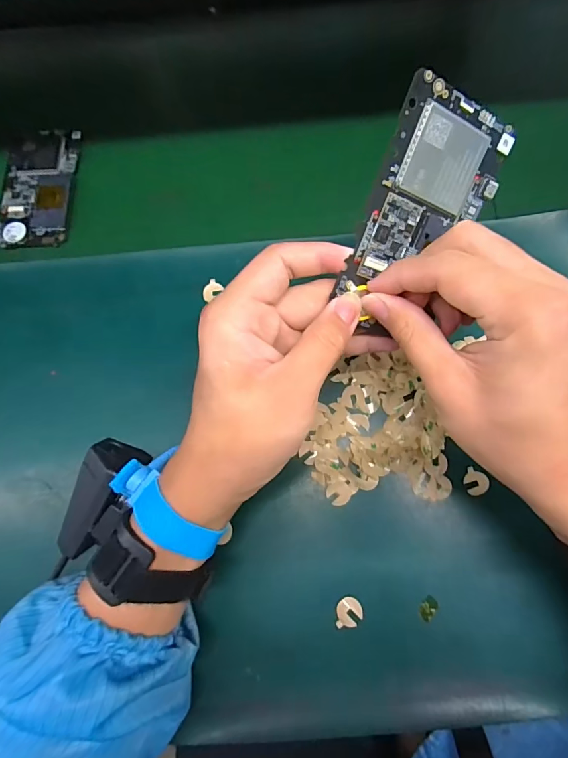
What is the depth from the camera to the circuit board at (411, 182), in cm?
22.4
